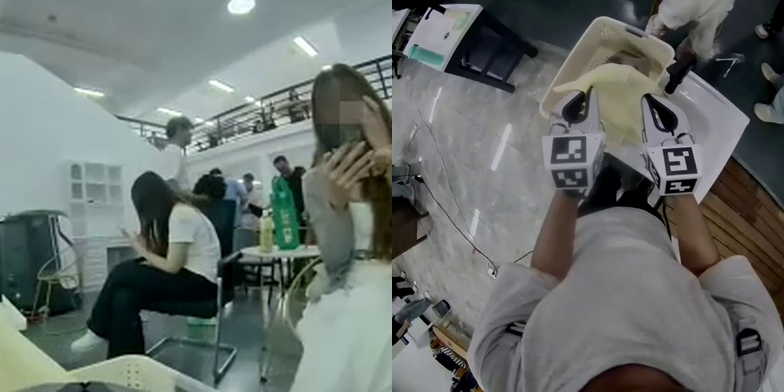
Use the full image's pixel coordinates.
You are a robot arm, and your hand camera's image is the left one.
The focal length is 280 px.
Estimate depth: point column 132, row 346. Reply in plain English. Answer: Looking through the camera, point column 132, row 346 is about 1.268 metres away.
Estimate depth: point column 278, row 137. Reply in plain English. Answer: Looking through the camera, point column 278, row 137 is about 5.682 metres away.
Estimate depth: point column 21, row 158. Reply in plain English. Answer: Looking through the camera, point column 21, row 158 is about 3.102 metres away.
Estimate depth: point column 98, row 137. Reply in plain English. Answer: Looking through the camera, point column 98, row 137 is about 4.276 metres away.
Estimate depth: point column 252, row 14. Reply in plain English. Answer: Looking through the camera, point column 252, row 14 is about 5.220 metres away.
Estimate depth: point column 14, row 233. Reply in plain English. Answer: Looking through the camera, point column 14, row 233 is about 2.256 metres away.
